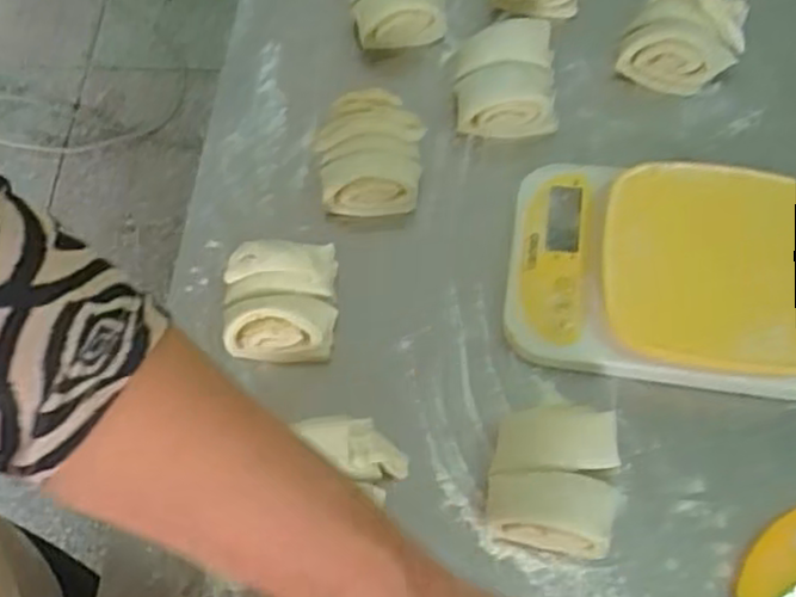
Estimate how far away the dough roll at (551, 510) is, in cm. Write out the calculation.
Opposite edges: (485, 498), (614, 522)
Real size ~ 7.4 cm
Size in the image = sqrt((614 - 485)**2 + (522 - 498)**2) = 131 px
Focal length ~ 880 px
Distance from the camera = focal length * real size / size in the image = 880 * 7.4 / 131 = 49.7 cm
